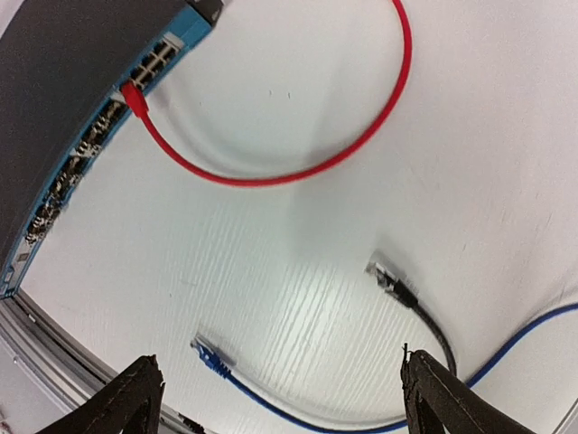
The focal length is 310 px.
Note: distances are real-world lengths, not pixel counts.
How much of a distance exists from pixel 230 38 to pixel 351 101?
11.3 centimetres

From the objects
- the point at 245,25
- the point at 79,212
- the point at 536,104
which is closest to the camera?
the point at 536,104

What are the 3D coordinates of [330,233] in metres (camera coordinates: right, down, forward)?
(0.034, 0.011, 0.215)

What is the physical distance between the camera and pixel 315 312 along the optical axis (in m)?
0.22

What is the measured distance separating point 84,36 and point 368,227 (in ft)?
0.98

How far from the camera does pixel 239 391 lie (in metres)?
0.24

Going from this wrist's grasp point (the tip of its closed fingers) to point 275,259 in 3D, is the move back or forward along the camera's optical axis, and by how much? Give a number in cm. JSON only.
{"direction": "forward", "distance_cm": 13.2}

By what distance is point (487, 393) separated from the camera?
0.19m

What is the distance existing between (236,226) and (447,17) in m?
0.23

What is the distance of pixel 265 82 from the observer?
219mm

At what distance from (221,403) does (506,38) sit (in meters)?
0.39

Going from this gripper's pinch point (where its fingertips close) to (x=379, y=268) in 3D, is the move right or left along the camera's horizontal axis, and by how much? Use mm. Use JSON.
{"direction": "right", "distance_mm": 68}

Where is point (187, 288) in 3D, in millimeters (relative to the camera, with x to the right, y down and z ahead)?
(-79, 59, 247)

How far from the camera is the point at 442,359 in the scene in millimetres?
198

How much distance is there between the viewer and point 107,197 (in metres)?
0.26

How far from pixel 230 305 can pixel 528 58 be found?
0.31 m

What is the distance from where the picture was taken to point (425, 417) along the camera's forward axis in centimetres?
7.7

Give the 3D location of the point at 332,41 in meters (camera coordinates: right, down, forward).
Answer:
(0.037, -0.131, 0.204)

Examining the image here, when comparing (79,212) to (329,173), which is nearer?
(329,173)

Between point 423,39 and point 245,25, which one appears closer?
point 423,39

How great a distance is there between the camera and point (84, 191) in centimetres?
27.2

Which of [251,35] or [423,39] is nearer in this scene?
[423,39]

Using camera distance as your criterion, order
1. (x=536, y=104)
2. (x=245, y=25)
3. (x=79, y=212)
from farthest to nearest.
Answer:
(x=79, y=212), (x=245, y=25), (x=536, y=104)

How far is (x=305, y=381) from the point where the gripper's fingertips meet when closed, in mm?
156

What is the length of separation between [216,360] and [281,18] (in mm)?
283

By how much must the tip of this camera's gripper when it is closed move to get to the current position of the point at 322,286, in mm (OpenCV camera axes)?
(30, -3, 125)

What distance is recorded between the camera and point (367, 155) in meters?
0.20
